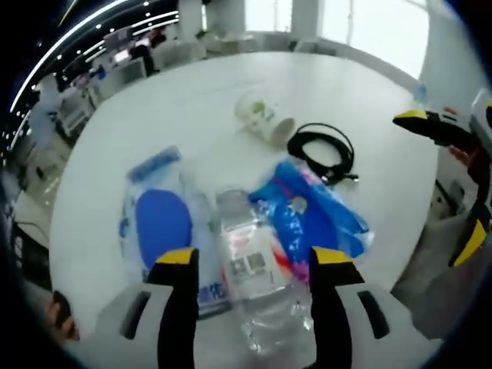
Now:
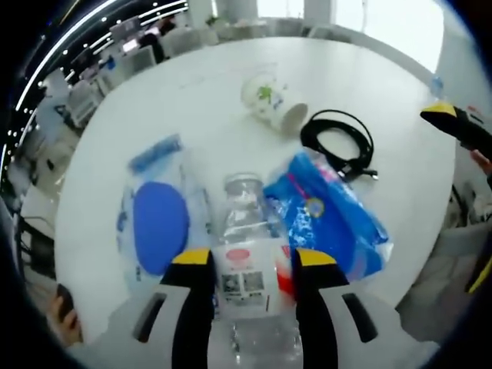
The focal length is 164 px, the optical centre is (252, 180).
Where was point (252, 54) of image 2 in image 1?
[241, 70]
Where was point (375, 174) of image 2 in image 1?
[356, 177]
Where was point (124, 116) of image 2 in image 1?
[120, 127]
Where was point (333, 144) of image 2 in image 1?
[317, 154]
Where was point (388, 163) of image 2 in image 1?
[369, 166]
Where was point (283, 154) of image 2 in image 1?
[271, 162]
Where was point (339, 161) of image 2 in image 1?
[322, 167]
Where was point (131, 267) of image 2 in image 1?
[136, 269]
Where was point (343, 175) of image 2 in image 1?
[326, 179]
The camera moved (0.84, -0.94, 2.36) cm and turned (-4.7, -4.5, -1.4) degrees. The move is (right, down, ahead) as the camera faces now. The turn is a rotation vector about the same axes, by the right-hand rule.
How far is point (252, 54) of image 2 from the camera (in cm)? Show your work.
In image 1: (241, 70)
Lens distortion: too large to triangulate
Depth by eye: about 47.3 cm
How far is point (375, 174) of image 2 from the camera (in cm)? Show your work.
In image 1: (356, 177)
Lens distortion: too large to triangulate
Depth by eye: about 16.0 cm
